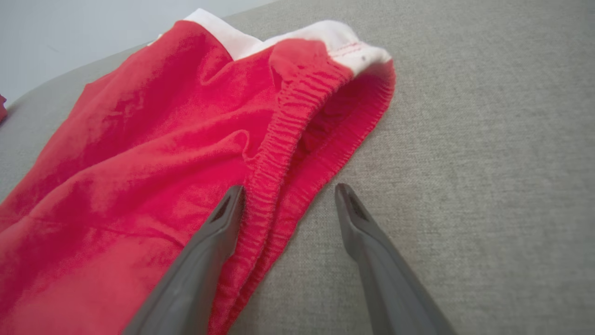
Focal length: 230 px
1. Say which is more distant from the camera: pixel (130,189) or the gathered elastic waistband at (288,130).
pixel (130,189)
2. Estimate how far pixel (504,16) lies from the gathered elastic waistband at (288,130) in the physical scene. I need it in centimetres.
17.0
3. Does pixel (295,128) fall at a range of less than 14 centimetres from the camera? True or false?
true
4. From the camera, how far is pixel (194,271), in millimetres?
67
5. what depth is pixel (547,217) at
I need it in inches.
3.1
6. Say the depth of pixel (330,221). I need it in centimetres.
10.1
